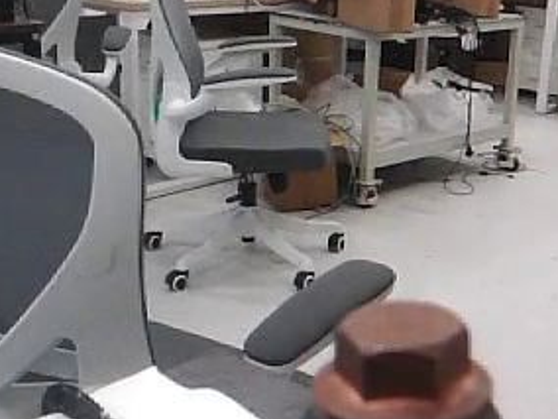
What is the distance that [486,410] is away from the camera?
4.22 inches

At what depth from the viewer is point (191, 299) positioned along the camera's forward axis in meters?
2.715

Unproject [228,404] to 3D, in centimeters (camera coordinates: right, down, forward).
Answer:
(-3.8, 15.0, 75.6)

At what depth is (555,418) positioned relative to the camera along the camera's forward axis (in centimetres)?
210.8

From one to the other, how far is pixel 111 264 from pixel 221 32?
2.701 m

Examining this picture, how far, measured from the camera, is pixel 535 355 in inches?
94.73

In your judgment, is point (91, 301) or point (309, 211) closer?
point (91, 301)

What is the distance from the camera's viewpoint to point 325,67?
143.28 inches

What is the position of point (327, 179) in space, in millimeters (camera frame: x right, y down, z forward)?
(173, -107, 3478)

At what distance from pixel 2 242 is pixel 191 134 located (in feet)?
5.761

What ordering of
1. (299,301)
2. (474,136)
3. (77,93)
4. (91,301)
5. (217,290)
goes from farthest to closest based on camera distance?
(474,136) > (217,290) > (299,301) > (91,301) > (77,93)

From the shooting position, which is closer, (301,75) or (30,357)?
(30,357)

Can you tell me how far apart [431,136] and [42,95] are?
3055 millimetres

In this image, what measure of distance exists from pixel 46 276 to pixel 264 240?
1967 millimetres

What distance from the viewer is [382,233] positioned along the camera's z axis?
10.832ft

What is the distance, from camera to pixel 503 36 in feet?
14.441

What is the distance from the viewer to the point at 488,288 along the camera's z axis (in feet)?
9.285

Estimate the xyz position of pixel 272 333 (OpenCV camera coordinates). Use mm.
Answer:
(-7, 140, 1098)

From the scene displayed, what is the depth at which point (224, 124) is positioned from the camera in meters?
2.930

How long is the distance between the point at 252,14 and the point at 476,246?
4.000ft

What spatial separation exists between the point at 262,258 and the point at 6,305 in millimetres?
1893

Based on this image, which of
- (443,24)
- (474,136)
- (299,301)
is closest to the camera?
(299,301)
